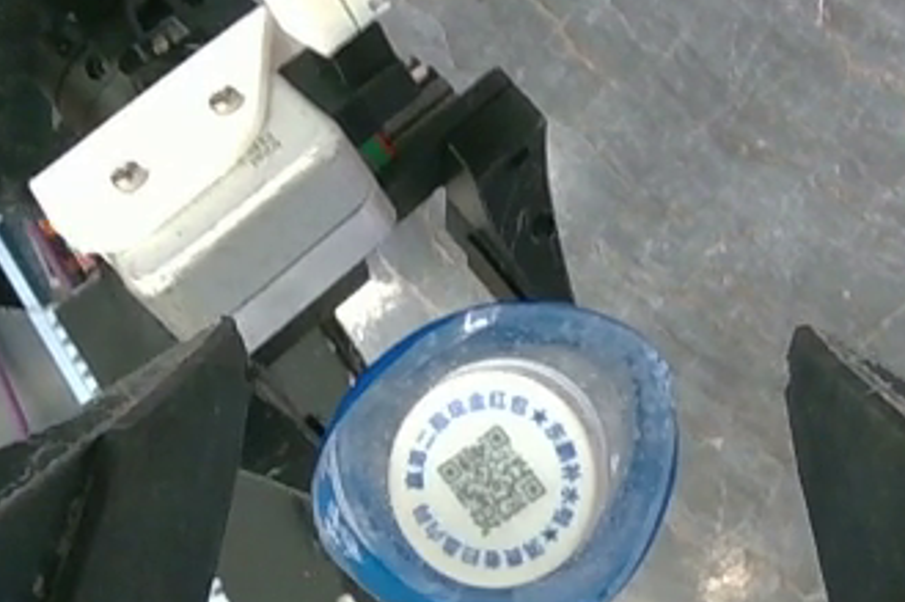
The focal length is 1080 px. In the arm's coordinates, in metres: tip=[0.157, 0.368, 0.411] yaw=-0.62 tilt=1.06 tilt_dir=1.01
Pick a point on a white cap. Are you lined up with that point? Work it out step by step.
White cap: at (502, 479)
Where the gripper would land if lowered vertically: (515, 350)
Gap right in the image ≈ -0.001 m
Gap up in the image ≈ -0.017 m
Image right, in the arm's axes = (cos(yaw), sin(yaw)) = (cos(-0.62), sin(-0.62)) = (0.814, -0.581)
Image up, in the arm's axes = (-sin(yaw), cos(yaw)) = (0.581, 0.814)
Move = gap right × image right + gap up × image up = -0.001 × (0.814, -0.581) + (-0.017) × (0.581, 0.814) = (-0.011, -0.013) m
Goal = tip + move = (0.157, 0.368) + (-0.011, -0.013) = (0.146, 0.355) m
Length of the move = √((-0.011)² + (-0.013)²) = 0.017 m
Lined up (within 0.02 m)? 0.017 < 0.02, so yes
